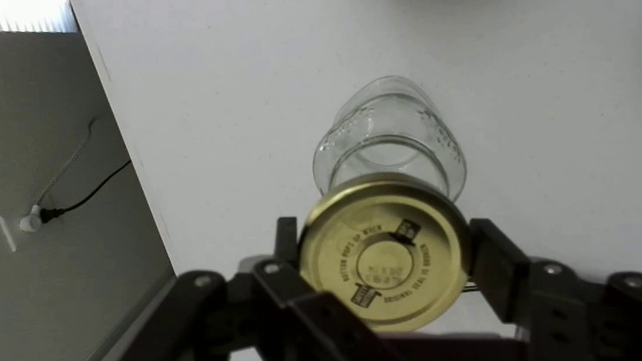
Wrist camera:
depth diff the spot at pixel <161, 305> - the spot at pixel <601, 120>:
-244 millimetres
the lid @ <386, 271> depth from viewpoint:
160 millimetres
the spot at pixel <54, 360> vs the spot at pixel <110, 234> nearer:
the spot at pixel <54, 360>
